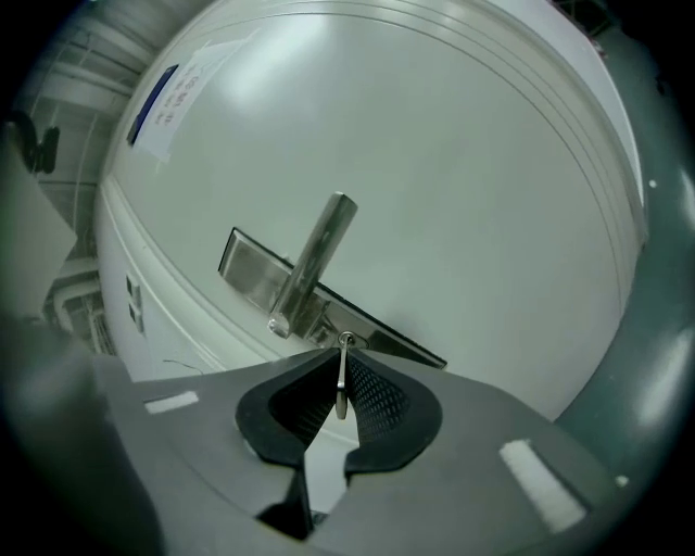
the spot at pixel column 426, row 177 z distance from camera = 142 mm
lens-to-spot at pixel column 313, row 278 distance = 123 mm
depth excess of the spot at pixel column 272, row 227 over the spot at pixel column 374, row 151 = 27 mm
the spot at pixel column 481, row 326 depth estimate = 164 mm
measured depth of the spot at pixel column 490, row 258 = 149 mm
the spot at pixel column 365, row 341 distance from viewpoint = 172 mm
